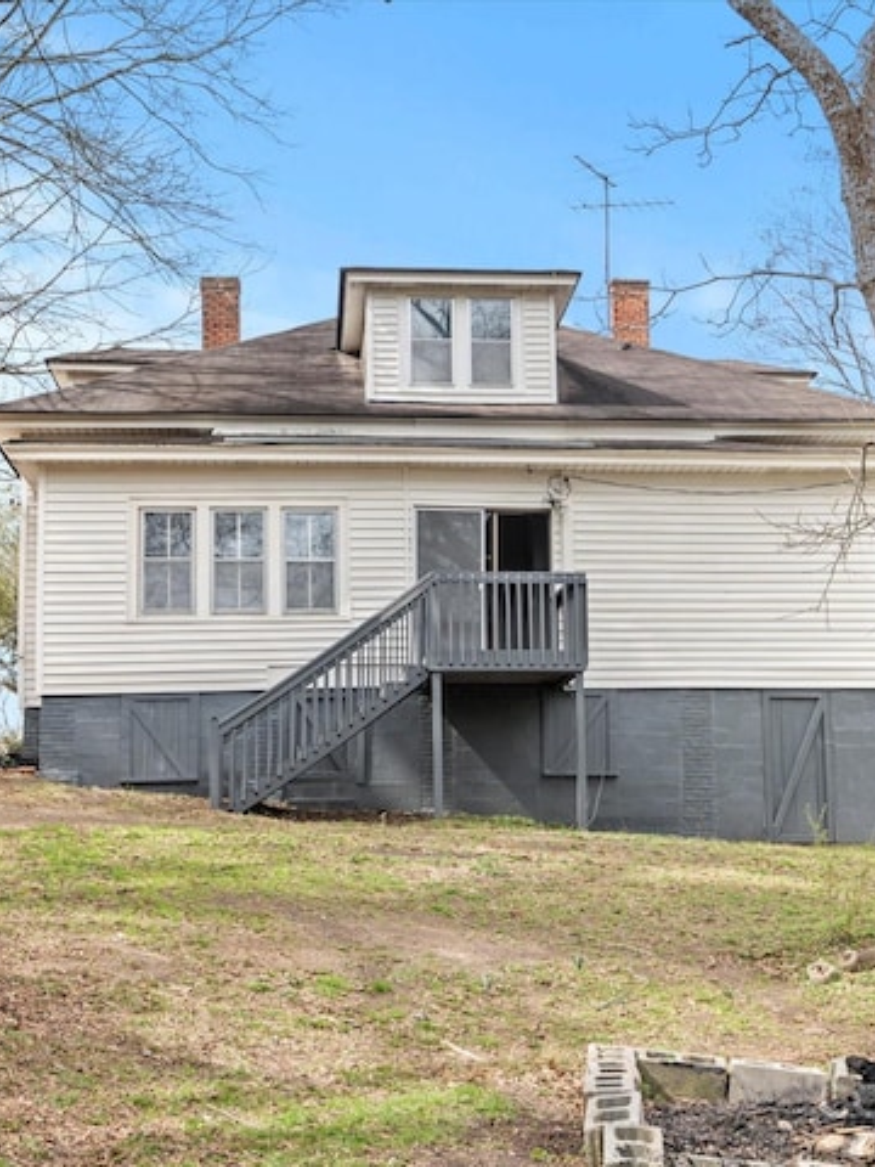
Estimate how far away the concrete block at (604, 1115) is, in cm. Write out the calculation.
Edges: (600, 1092), (600, 1166)
True span ~ 26.7 cm
Apparent span = 1166 - 1092 = 74 px
Focal length ~ 1490 px
Distance = focal length * true span / apparent span = 1490 * 26.7 / 74 = 537.6 cm
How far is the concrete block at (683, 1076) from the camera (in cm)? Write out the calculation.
Edges: (638, 1072), (729, 1081)
True span ~ 36.9 cm
Apparent span = sqrt((729 - 638)**2 + (1081 - 1072)**2) = 91 px
Distance = focal length * true span / apparent span = 1490 * 36.9 / 91 = 604.2 cm
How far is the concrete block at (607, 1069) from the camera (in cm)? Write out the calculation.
Edges: (583, 1071), (639, 1071)
True span ~ 21.9 cm
Apparent span = 639 - 583 = 56 px
Distance = focal length * true span / apparent span = 1490 * 21.9 / 56 = 582.7 cm
